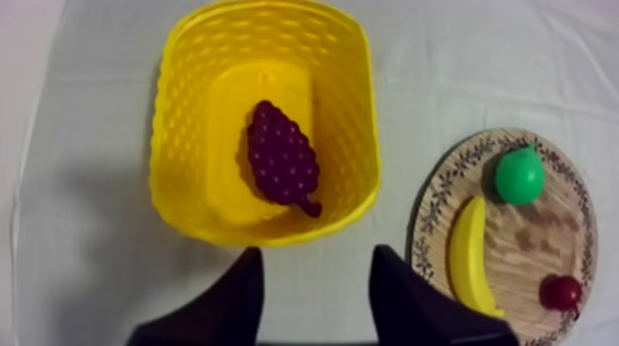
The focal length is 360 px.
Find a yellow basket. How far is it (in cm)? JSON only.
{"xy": [278, 51], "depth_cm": 40.1}
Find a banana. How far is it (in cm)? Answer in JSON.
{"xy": [467, 271], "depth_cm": 36.1}
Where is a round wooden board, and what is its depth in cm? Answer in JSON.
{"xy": [540, 240], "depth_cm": 41.3}
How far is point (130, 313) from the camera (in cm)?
35.2
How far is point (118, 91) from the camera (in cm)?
39.9
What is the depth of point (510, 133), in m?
0.427
